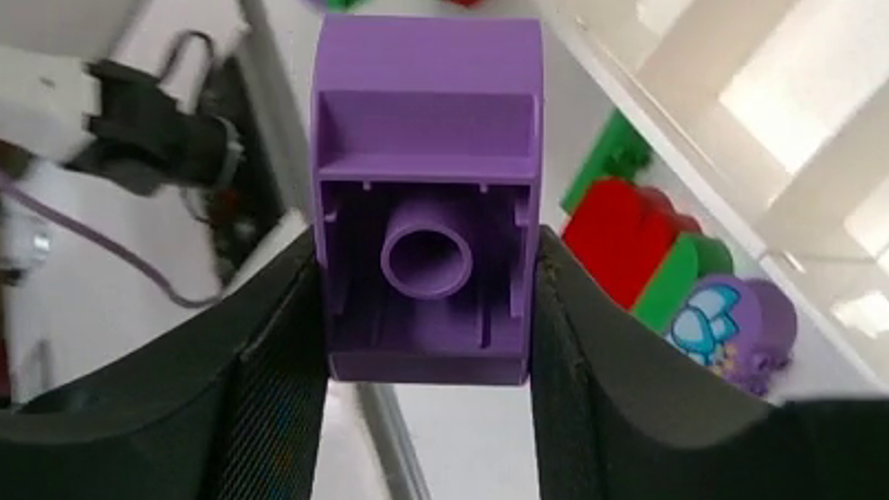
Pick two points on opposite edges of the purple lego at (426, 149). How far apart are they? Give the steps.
Real size ≈ 5.7 cm
Edge pixels: (421, 382), (430, 19)
Apparent size = √((430 - 421)² + (382 - 19)²) = 363 px
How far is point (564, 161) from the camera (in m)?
0.487
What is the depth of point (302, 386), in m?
0.115
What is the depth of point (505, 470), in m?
0.478
